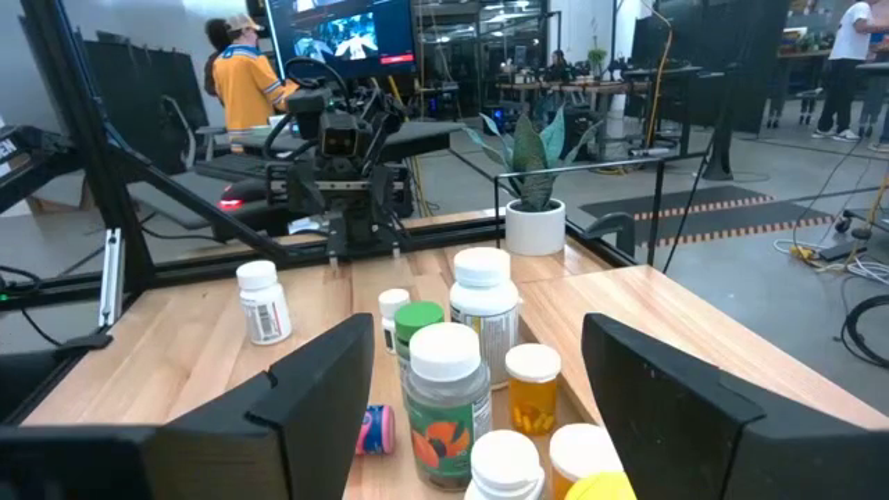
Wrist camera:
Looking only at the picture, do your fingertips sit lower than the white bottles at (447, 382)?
no
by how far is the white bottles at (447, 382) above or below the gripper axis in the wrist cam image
13.1 centimetres down
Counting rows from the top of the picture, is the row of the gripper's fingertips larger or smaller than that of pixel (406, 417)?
smaller
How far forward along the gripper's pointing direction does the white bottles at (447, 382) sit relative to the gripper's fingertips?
15.6 centimetres
